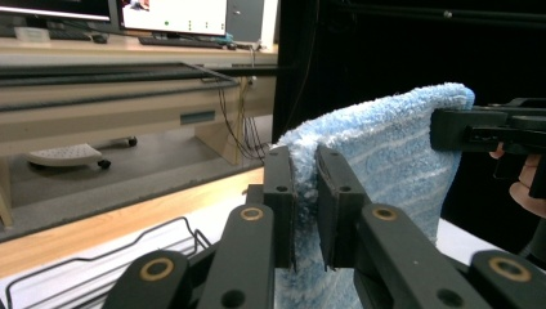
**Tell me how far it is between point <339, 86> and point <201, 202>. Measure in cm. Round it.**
126 centimetres.

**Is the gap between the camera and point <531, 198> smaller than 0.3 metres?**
Yes.

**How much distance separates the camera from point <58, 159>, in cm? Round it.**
152 centimetres.

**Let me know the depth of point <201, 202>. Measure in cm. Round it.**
54 centimetres.

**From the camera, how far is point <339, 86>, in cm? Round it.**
158 centimetres.

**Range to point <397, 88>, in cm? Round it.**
131 centimetres.

